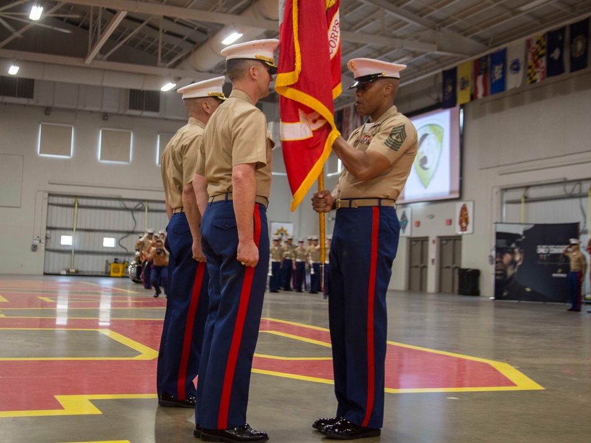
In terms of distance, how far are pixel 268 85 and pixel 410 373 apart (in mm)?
2698

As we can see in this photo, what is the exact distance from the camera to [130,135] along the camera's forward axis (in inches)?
1236

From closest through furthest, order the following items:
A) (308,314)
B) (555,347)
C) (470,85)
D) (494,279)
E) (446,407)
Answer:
1. (446,407)
2. (555,347)
3. (308,314)
4. (494,279)
5. (470,85)

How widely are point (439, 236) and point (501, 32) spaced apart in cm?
759

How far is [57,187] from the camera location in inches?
1183

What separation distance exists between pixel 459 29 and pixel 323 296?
10251mm

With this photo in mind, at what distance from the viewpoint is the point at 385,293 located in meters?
3.47

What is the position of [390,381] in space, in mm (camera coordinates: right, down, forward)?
(688, 1160, 4681)

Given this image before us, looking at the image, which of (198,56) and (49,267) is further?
(49,267)

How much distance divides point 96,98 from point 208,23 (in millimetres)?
7981

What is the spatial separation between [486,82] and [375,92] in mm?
19418

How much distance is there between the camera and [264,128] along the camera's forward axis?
3171 millimetres

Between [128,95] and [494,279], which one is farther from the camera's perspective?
[128,95]

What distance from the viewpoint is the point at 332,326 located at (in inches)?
139

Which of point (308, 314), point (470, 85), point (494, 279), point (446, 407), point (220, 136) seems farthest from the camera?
point (470, 85)

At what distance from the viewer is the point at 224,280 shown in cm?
311

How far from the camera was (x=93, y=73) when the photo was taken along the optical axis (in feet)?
80.8

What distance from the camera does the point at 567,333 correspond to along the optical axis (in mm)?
9304

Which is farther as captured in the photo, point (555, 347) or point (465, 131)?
point (465, 131)

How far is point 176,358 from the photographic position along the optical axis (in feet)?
12.6

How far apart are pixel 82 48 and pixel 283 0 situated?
28612 millimetres

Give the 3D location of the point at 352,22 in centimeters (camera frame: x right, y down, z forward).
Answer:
(194, -682, 2214)

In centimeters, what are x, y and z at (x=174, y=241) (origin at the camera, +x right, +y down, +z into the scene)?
(-74, 12, 393)
